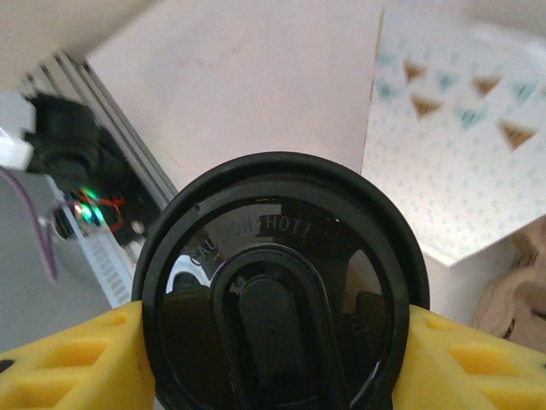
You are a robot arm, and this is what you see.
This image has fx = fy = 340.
| the surface at <210, 260> z distance from camera | 89 millimeters |
| the surface at <438, 128> distance from viewpoint | 184 millimeters |
| depth diff the surface at <453, 100> - the surface at <220, 279> | 75 millimeters |
| measured depth of the takeout coffee at <273, 290> | 84 millimeters |
| real distance the takeout coffee at <273, 290> to the surface at <453, 100> | 138 millimeters |
| the surface at <118, 237> camera depth | 438 millimeters |
